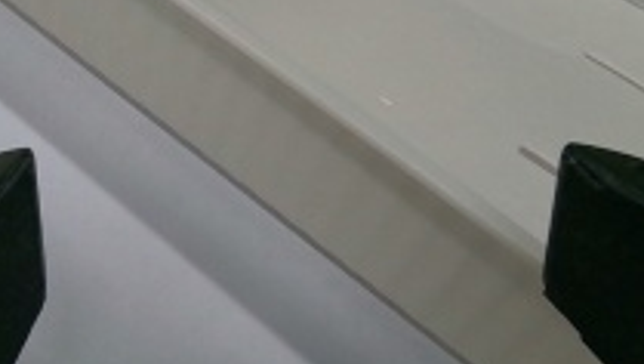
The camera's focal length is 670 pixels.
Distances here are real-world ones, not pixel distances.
As the crow flies, point <586, 91> to point <503, 279> is 12 centimeters.
The photo places point <251, 248> at a depth of 15 centimeters.
The camera sees point <586, 91> at a depth of 23 centimeters.
The z-distance from the camera to point <164, 356> is 13 centimeters.
Checking point <291, 202> against point <503, 279>, the one with less depth is point <503, 279>.
Measured from the camera, point <155, 124> is 16 centimeters away.
Taking depth into account, point <75, 306> and point <164, 356> are 2 centimeters apart.
Measured in 3D, the distance from point <251, 248> to point <155, 124> is 4 centimeters.
